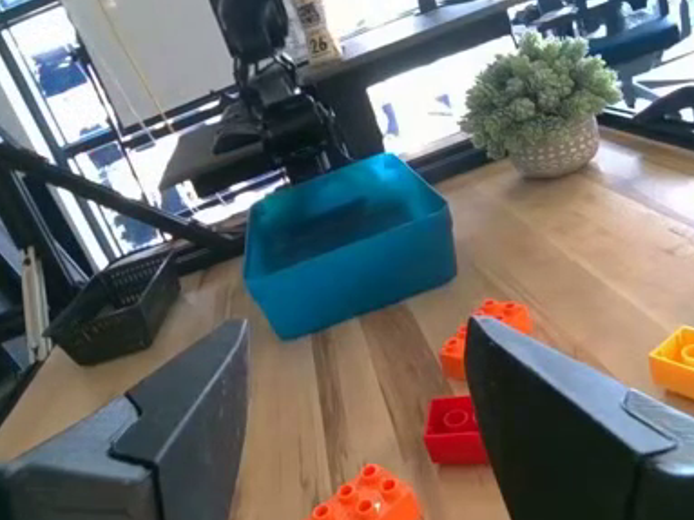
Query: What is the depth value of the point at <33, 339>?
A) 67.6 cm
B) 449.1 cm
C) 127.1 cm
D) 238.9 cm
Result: A) 67.6 cm
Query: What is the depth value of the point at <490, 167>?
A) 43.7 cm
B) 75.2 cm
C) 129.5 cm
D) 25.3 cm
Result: B) 75.2 cm
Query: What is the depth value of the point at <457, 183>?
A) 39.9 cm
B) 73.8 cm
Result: B) 73.8 cm
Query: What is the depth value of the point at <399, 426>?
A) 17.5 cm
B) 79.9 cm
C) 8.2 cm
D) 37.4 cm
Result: D) 37.4 cm
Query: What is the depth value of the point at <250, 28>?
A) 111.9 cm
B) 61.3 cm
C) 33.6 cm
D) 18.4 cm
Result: B) 61.3 cm
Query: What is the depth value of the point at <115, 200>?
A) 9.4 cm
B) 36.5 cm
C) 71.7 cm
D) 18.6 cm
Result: C) 71.7 cm
